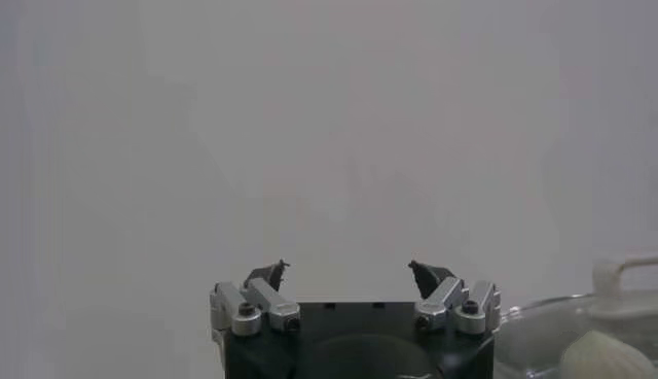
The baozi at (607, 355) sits 31.9 cm from the camera.
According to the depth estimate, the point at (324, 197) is 45.5 cm from the camera.
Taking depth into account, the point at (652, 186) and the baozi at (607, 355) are 37.6 cm apart.
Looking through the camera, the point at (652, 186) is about 54.0 cm away.
